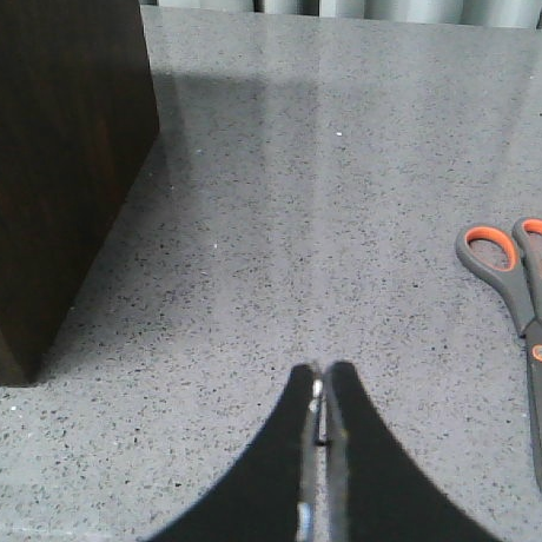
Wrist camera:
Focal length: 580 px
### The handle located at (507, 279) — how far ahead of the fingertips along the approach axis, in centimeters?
Roughly 23.4 centimeters.

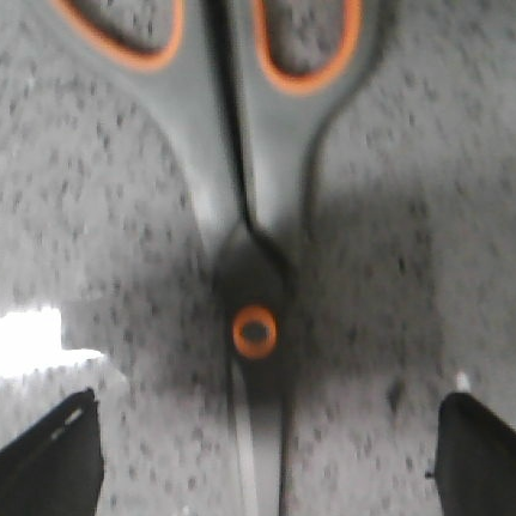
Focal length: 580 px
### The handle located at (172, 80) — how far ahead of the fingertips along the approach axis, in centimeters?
Roughly 3.9 centimeters.

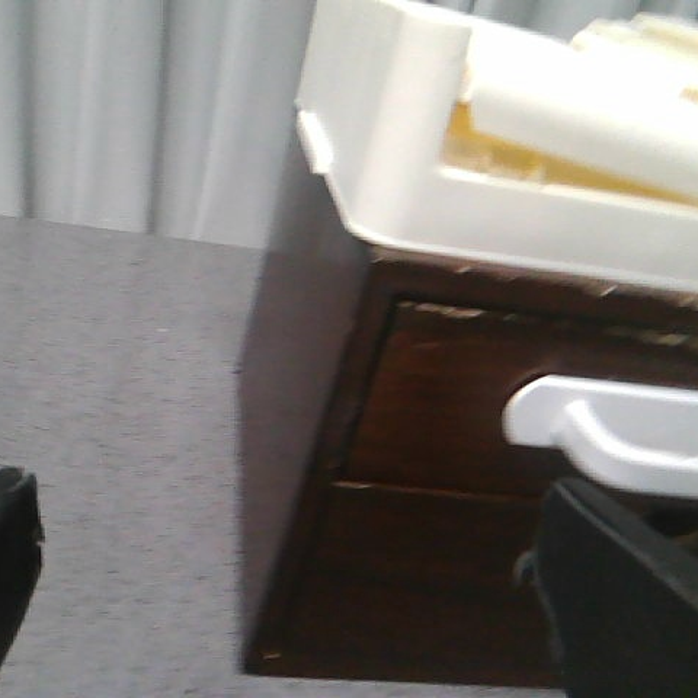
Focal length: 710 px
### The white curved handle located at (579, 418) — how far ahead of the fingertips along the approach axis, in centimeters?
Roughly 13.9 centimeters.

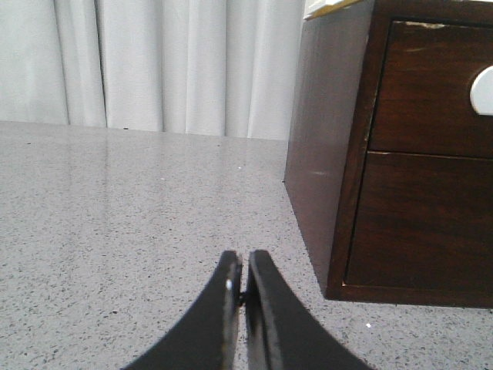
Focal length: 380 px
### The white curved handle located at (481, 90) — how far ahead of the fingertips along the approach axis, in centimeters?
Roughly 13.9 centimeters.

